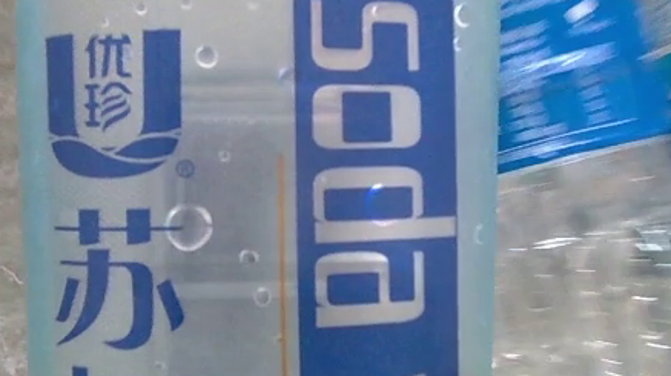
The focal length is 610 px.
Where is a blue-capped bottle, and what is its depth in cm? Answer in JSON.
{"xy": [258, 97], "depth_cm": 5.3}
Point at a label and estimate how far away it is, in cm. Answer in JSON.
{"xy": [582, 91], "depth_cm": 11.4}
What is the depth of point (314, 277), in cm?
5.4
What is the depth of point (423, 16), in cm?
5.6
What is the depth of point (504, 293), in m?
0.173
